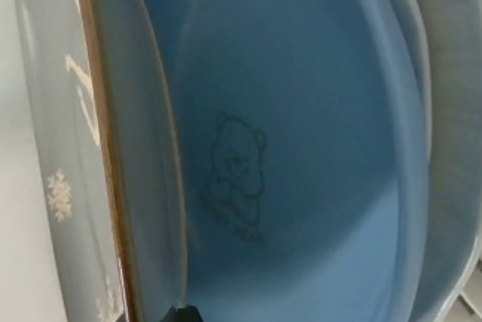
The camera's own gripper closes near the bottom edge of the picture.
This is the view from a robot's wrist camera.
<question>Give the lateral move that would center the gripper on the blue plate at (295, 91). Round it. Tell me briefly.</question>
<answer>Approximately 4cm to the right.</answer>
